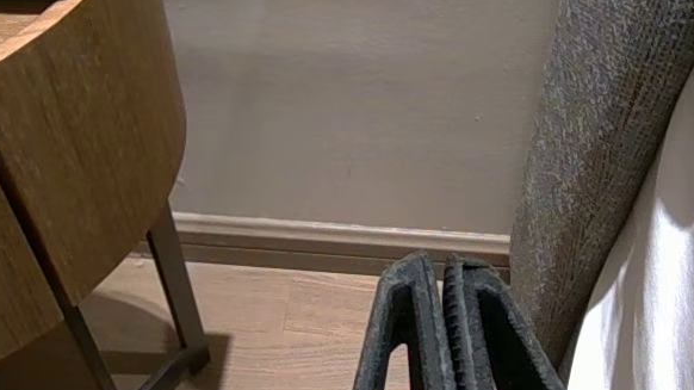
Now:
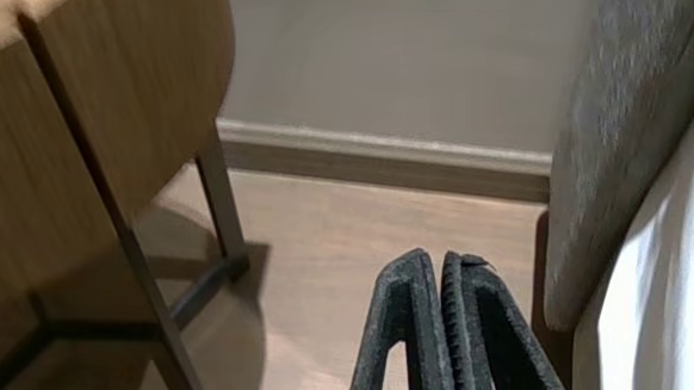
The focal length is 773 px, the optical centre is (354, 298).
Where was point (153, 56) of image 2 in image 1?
[98, 129]
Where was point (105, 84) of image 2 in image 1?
[48, 156]
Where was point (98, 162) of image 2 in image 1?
[41, 238]
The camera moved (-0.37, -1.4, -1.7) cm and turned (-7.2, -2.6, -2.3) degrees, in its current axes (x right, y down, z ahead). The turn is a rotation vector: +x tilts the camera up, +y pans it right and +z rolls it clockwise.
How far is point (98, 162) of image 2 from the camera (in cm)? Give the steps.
Same point in image 1: (41, 238)
Lens distortion: small
Without the rotation = (41, 238) rotated by (7.2, 2.6, 2.3) degrees = (80, 129)
Shift in y = 129 - 162 = -33 px
Pixels from centre = 129 - 298 = -169 px
Depth = (focal length × move down - pixels from centre × move ahead) / shift = (773 × (-1.4) - (-169) × (-1.7)) / (-33) = (-1082.2 - 287.3) / (-33) = -1369.5 / (-33) = 41.5 cm
